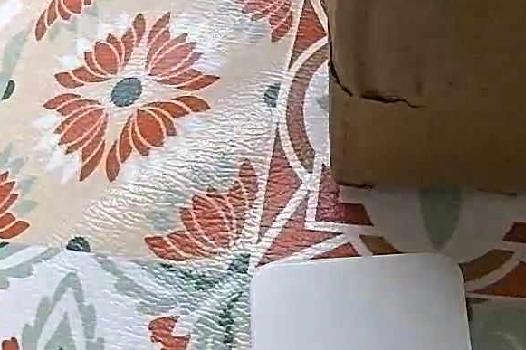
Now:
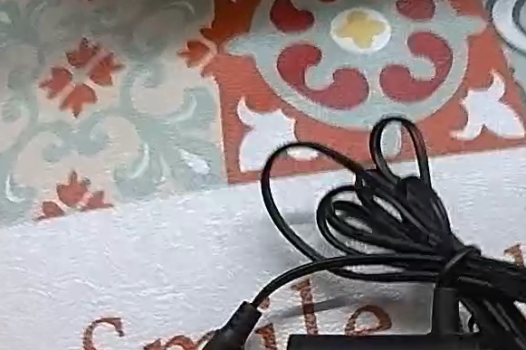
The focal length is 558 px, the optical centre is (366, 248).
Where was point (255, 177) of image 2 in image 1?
out of view
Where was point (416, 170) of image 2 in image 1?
out of view
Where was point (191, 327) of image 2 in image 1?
out of view
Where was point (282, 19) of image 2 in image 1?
out of view
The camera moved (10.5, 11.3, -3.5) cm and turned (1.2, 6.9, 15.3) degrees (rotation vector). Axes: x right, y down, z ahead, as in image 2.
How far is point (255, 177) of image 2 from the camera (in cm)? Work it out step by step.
Match in image 1: out of view, so can't triangulate
Depth: about 14.9 cm
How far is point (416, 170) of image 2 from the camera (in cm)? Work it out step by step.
Match in image 1: out of view, so can't triangulate
Depth: about 15.4 cm
